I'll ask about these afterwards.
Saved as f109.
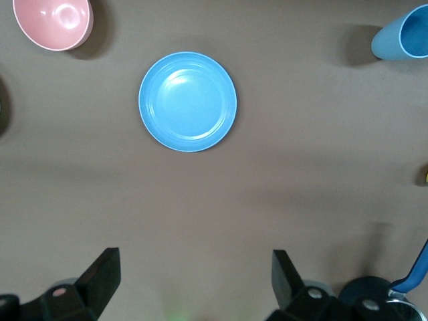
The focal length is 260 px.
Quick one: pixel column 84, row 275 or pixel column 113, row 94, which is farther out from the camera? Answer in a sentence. It's pixel column 113, row 94.
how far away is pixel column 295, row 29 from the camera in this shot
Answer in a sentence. The camera is 504 millimetres from pixel column 295, row 29.
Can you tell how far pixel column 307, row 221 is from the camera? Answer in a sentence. I'd say 609 millimetres.
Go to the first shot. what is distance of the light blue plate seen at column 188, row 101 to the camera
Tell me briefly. 540 millimetres.
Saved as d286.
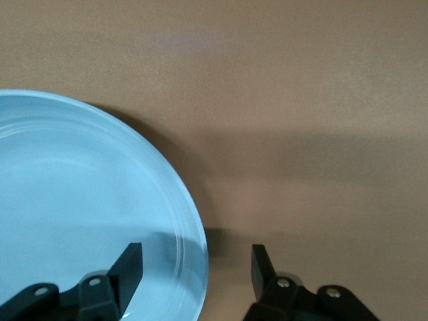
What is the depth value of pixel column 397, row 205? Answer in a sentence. It's roughly 174 millimetres from the lens.
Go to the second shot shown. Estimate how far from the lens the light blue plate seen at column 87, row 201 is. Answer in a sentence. It's roughly 165 millimetres from the lens.
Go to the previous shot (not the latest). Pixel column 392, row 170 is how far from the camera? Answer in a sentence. I'd estimate 572 millimetres.
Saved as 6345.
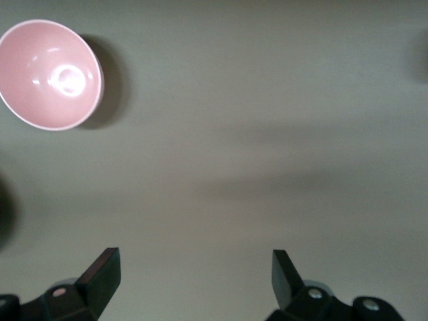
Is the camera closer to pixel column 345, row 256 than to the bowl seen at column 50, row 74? No
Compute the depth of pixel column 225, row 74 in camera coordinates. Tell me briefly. 387 millimetres or so.
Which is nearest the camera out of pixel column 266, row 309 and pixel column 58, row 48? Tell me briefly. Looks like pixel column 58, row 48.
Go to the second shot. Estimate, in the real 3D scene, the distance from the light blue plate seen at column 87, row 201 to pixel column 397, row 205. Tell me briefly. Just about 205 millimetres.
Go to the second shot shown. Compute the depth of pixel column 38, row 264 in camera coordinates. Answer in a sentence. It's about 171 millimetres away.
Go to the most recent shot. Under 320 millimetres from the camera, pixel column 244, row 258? No
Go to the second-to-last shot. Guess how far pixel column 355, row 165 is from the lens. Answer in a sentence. It's roughly 168 millimetres from the lens.
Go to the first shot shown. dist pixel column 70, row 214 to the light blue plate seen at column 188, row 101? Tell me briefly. approx 397 millimetres
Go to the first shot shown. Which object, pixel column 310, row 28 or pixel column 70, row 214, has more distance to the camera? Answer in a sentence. Pixel column 70, row 214 is the more distant one.
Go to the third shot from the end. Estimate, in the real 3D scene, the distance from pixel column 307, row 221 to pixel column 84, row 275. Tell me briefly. Approximately 570 millimetres.
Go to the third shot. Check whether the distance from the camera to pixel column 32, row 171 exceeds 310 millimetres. Yes
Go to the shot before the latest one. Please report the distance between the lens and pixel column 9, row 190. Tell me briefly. Depth: 162 millimetres.
